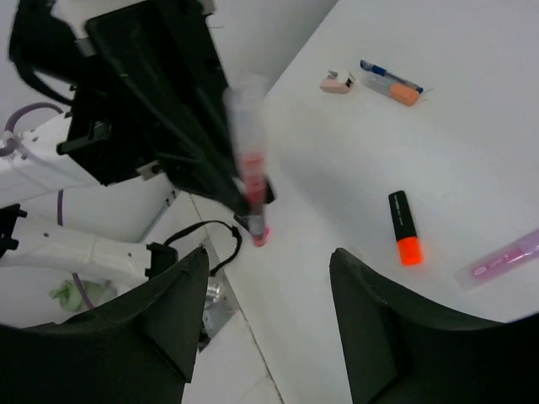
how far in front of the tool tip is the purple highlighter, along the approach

10.8 cm

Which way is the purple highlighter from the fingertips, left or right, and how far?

26.6 cm right

